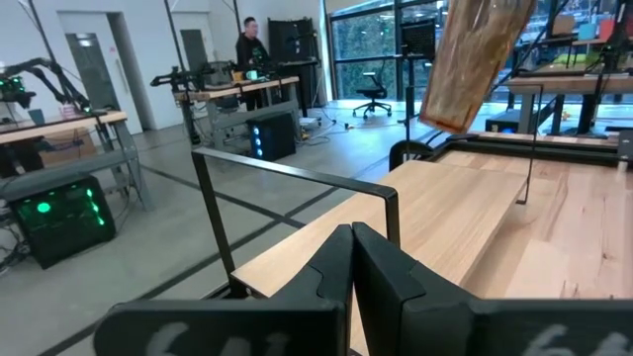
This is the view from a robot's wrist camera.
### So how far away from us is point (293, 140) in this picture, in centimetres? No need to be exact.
362 centimetres.

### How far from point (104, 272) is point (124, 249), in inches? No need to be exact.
10 inches.

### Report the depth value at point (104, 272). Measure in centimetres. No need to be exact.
198 centimetres.

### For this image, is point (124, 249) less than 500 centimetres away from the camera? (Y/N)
Y.

